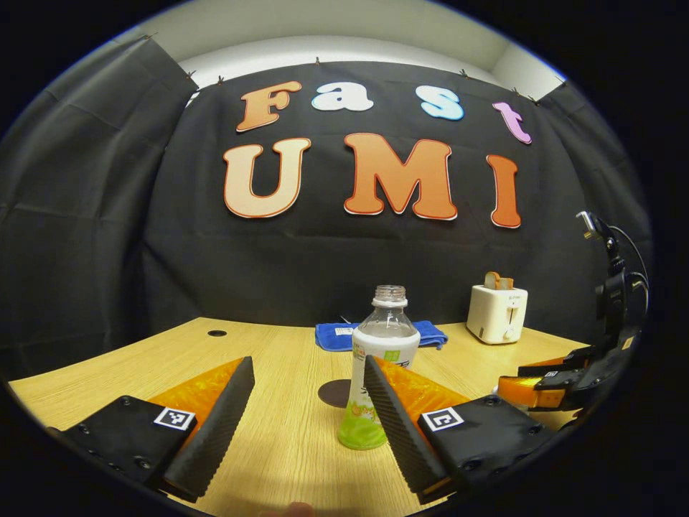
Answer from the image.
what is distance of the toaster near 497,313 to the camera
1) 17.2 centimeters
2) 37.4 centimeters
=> 2) 37.4 centimeters
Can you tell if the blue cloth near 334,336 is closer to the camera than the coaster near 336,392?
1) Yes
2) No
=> 2) No
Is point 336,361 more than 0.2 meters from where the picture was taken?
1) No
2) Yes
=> 2) Yes
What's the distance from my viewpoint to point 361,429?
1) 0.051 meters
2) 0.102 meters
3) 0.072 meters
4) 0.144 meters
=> 4) 0.144 meters
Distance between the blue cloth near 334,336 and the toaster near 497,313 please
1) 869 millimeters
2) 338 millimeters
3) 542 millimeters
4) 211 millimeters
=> 2) 338 millimeters
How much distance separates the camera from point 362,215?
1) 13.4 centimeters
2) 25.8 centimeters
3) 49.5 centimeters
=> 3) 49.5 centimeters
